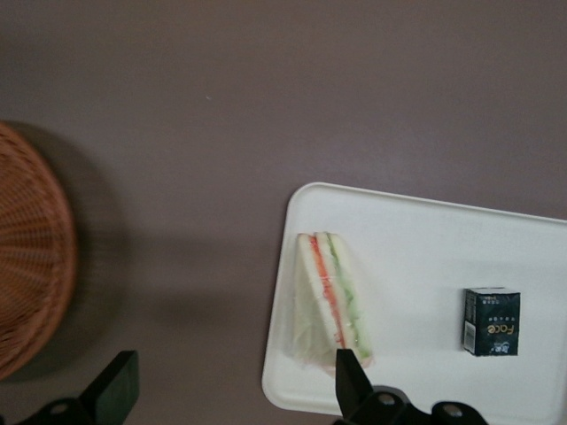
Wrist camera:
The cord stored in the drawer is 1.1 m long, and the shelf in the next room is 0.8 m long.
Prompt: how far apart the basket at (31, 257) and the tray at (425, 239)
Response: 44.3 cm

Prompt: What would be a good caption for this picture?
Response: Sandwich and small box on a tray

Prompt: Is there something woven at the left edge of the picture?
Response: Yes, there is.

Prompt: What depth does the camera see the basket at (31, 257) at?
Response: 37.4 cm

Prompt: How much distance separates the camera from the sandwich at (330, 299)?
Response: 34.0 cm

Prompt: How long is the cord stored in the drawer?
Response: The cord stored in the drawer is 1.1 m long.

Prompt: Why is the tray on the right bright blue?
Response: The tray is actually white, not blue.

